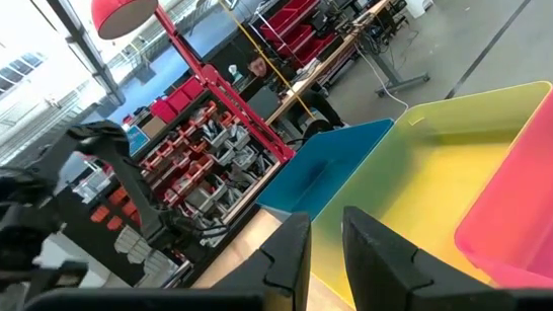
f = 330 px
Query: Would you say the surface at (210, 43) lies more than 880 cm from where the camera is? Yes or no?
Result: no
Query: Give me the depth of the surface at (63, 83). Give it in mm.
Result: roughly 4177 mm
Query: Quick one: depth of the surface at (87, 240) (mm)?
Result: roughly 4399 mm
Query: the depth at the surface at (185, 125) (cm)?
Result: roughly 257.2 cm
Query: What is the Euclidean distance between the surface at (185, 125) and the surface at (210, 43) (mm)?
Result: roughly 3042 mm
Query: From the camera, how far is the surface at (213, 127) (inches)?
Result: roughly 101.4 in
